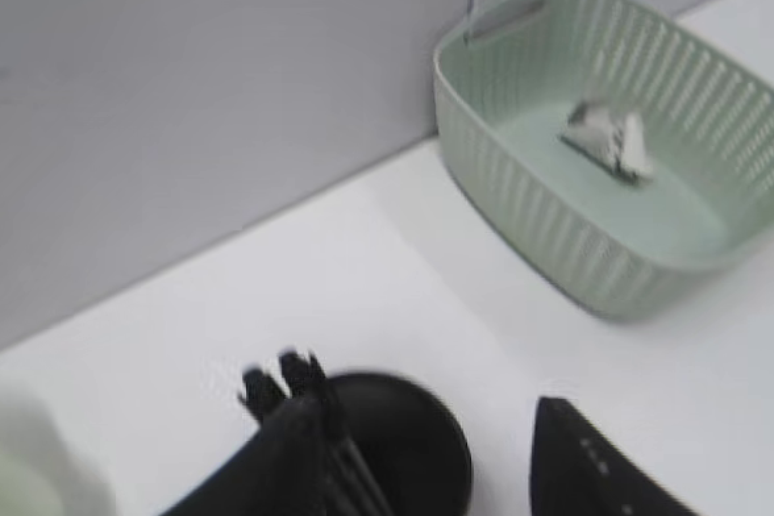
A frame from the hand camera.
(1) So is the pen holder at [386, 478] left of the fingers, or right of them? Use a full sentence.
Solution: Relative to the end effector, the pen holder at [386, 478] falls on the left.
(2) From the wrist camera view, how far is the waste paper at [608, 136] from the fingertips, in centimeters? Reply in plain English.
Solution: Straight-line range from the fingertips to the waste paper at [608, 136]: 36.4 centimeters.
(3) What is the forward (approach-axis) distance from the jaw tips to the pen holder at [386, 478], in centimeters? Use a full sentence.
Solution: The pen holder at [386, 478] lies ahead of the gripper tips, along the gripper axis, by 10.2 centimeters.
